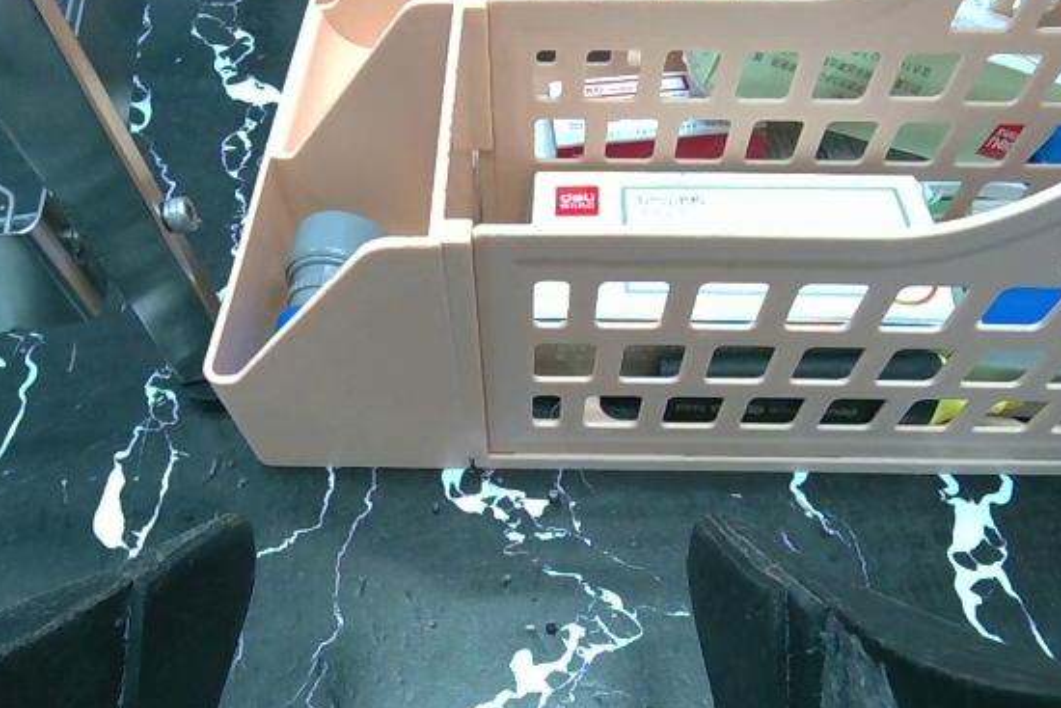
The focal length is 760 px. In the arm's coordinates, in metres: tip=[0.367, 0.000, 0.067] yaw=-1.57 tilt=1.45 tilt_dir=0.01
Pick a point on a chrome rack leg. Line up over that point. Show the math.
Chrome rack leg: at (2, 26)
Spot straight below the gripper: (485, 623)
Gap right in the picture ~ -0.083 m
Gap up in the picture ~ 0.073 m
Picture right, in the arm's axes = (cos(yaw), sin(yaw)) = (cos(-1.57), sin(-1.57)) = (0.001, -1.000)
Picture up, in the arm's axes = (-sin(yaw), cos(yaw)) = (1.000, 0.001)
Move = gap right * picture right + gap up * picture up = -0.083 * (0.001, -1.000) + 0.073 * (1.000, 0.001) = (0.073, 0.083) m
Target = tip + move = (0.367, 0.000) + (0.073, 0.083) = (0.440, 0.083) m
Length of the move = sqrt(0.073**2 + 0.083**2) = 0.111 m
Already lined up (within 0.02 m)? 0.111 >= 0.02, so no
